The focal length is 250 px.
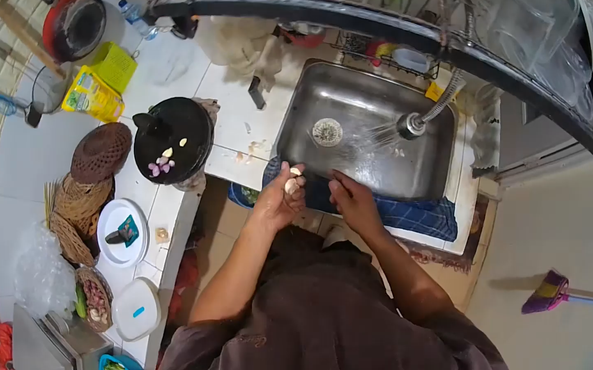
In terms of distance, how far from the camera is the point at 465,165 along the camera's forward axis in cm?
58.6

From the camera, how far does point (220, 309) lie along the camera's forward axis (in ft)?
1.209

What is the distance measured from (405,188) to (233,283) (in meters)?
0.566

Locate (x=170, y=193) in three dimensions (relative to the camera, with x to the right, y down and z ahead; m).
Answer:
(-0.352, 0.028, 0.650)

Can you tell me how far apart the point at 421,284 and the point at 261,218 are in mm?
300

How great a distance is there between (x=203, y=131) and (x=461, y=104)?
0.739 m

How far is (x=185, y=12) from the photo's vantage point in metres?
0.202

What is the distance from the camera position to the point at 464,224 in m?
0.560

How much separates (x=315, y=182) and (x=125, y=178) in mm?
588

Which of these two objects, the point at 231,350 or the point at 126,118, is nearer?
the point at 231,350

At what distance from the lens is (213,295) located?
38.8 cm

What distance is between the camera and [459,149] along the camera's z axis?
1.960 ft

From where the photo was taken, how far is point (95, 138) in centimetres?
61.2

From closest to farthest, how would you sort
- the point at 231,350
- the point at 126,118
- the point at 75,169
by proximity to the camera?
the point at 231,350
the point at 75,169
the point at 126,118

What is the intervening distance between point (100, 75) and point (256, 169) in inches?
24.37

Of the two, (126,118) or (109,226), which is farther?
(126,118)

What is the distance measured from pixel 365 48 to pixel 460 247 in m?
0.553

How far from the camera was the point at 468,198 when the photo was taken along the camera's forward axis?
567mm

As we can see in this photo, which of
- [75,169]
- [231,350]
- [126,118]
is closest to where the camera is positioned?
[231,350]

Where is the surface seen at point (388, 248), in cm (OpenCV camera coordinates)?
(14.6, 10.2, 37.6)

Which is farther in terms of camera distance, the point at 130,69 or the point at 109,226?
the point at 130,69

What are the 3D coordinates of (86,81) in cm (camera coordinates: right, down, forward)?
(-63.8, -30.6, 52.2)

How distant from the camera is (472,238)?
1240mm
